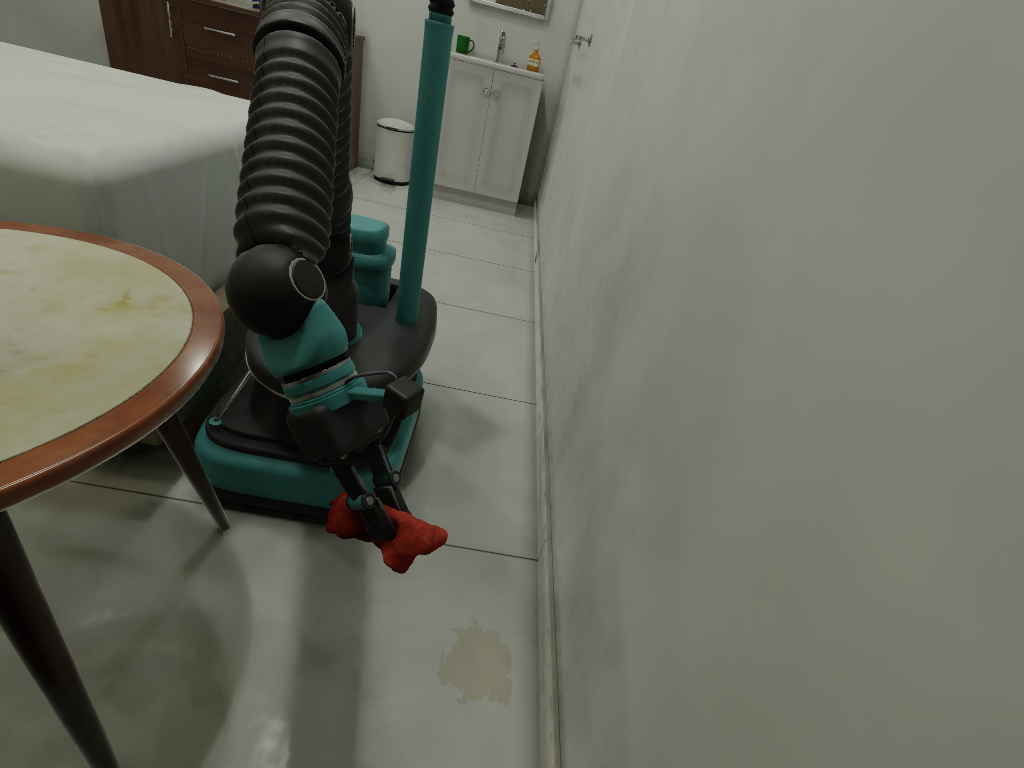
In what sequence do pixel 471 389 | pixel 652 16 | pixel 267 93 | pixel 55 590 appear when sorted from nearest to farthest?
pixel 267 93
pixel 55 590
pixel 652 16
pixel 471 389

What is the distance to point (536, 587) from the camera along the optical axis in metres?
1.065

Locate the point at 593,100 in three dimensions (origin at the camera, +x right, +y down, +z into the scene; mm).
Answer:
(286, -995, 1795)

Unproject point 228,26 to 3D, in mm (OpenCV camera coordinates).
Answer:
(-1628, -2054, 2937)

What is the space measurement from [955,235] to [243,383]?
1.091m

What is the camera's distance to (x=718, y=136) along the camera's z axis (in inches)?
24.40

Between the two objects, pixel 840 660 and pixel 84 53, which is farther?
pixel 84 53

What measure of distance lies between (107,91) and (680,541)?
1552 mm

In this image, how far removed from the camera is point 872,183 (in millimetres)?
343

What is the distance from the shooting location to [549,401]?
1.462m

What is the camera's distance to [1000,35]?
0.270 m

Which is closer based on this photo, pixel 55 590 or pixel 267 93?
pixel 267 93

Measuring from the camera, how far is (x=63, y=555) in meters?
0.912

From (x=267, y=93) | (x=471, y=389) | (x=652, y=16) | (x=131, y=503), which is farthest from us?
(x=471, y=389)

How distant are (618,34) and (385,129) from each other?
218.3 cm

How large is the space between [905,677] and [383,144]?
369.1 centimetres

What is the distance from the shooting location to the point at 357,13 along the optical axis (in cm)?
323.1

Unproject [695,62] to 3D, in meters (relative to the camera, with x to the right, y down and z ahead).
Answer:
(0.274, -0.479, 0.762)

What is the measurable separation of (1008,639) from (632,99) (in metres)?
1.204

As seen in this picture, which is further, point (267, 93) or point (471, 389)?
point (471, 389)

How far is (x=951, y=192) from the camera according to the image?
0.920 ft

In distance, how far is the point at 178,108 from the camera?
120.3cm

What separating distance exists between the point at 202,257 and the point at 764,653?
1241 millimetres
